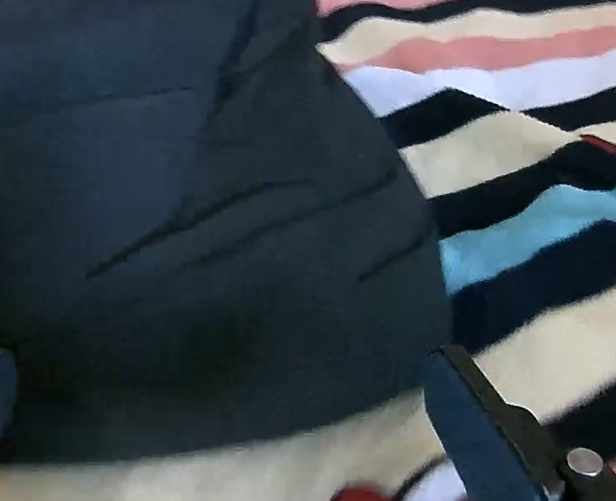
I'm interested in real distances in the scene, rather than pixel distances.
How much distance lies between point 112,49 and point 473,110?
0.238m

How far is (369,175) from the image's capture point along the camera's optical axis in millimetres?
207

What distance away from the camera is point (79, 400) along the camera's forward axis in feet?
0.612

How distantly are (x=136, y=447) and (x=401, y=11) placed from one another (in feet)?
1.427

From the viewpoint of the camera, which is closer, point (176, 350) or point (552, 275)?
point (176, 350)

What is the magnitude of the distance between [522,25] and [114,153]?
15.08 inches

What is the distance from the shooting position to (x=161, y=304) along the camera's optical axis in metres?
0.181

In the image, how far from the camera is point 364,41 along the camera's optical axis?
43.2 cm

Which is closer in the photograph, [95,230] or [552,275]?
[95,230]

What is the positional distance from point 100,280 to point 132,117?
75mm

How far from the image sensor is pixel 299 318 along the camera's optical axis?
0.190m

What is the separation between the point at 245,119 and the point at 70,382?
5.23 inches

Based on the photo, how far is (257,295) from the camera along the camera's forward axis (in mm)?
187

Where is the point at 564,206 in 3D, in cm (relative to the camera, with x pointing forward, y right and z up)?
(26.2, 14.1, 2.1)

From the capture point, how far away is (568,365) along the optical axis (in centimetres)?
20.8

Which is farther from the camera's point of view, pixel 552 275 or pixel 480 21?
pixel 480 21

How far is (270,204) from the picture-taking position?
0.196m

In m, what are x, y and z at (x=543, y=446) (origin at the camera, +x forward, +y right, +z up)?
(0.078, 0.040, -0.033)

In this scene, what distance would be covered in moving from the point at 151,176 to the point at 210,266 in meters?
0.048

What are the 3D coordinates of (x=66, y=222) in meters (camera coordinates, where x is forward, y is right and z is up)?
(0.184, -0.091, 0.010)

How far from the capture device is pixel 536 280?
23.7 cm

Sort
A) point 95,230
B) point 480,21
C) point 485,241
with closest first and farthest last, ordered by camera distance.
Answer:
point 95,230, point 485,241, point 480,21

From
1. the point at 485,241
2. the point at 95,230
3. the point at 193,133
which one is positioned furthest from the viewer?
the point at 485,241
